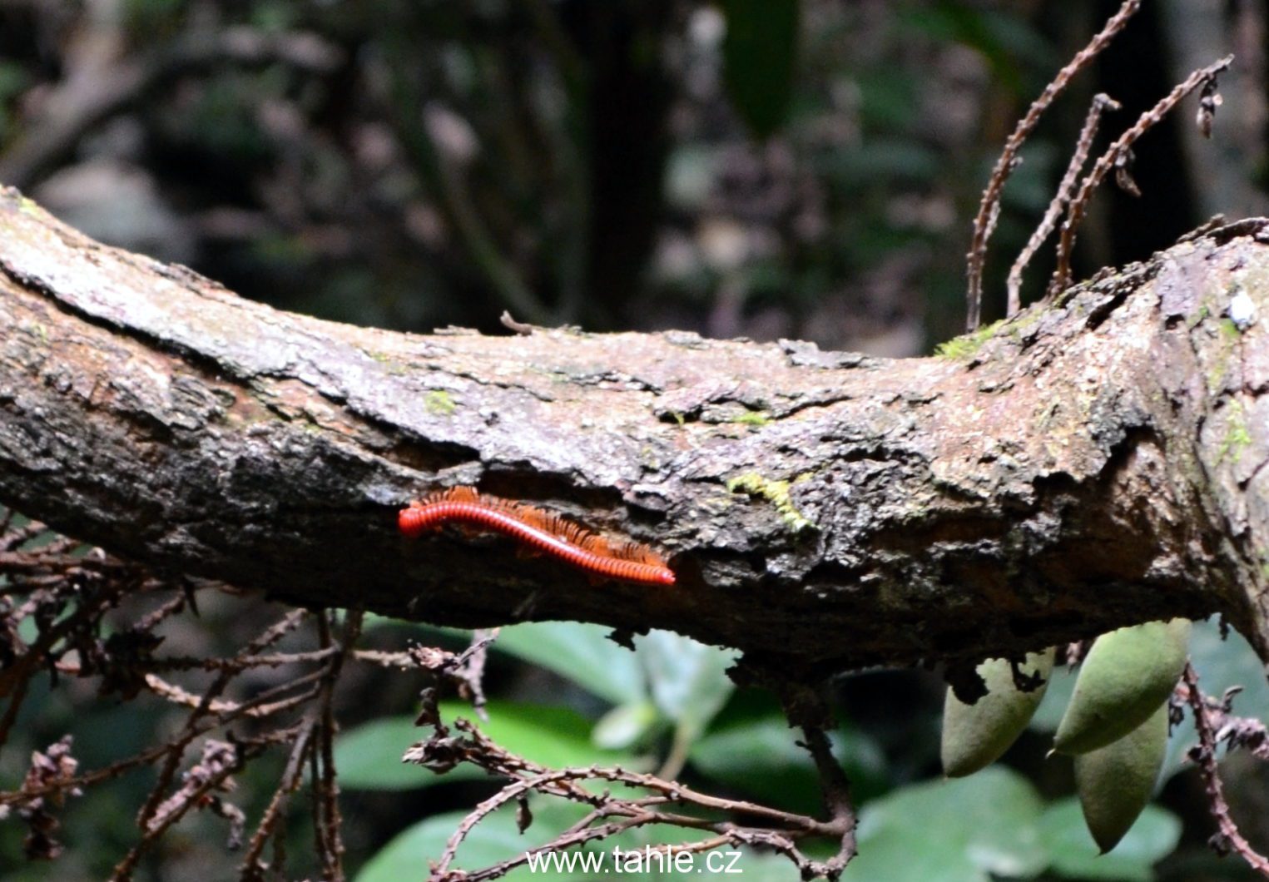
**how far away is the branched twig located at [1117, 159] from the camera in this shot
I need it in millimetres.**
around 453 mm

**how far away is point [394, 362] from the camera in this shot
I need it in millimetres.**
around 448 mm

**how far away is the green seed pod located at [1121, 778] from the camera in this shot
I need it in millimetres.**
around 444 mm

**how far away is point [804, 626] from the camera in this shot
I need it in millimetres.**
around 423 mm

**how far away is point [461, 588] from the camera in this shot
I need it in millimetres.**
around 444 mm

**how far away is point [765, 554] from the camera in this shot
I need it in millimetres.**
around 415 mm

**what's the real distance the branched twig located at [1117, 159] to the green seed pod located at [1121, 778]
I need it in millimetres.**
around 147 mm

